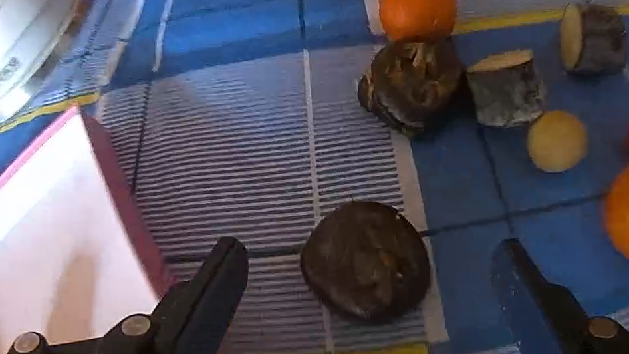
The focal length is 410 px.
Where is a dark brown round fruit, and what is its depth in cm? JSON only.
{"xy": [367, 261], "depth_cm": 13.4}
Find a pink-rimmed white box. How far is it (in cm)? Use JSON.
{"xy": [39, 235], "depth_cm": 17.2}
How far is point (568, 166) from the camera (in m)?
0.158
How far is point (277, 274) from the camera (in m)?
0.156
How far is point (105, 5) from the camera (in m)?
0.279
